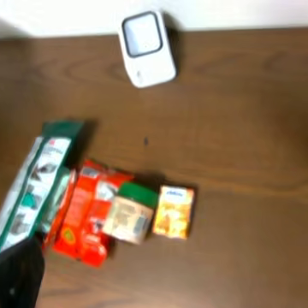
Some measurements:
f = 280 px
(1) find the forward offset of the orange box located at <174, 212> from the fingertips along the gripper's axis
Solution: Around 28.2 cm forward.
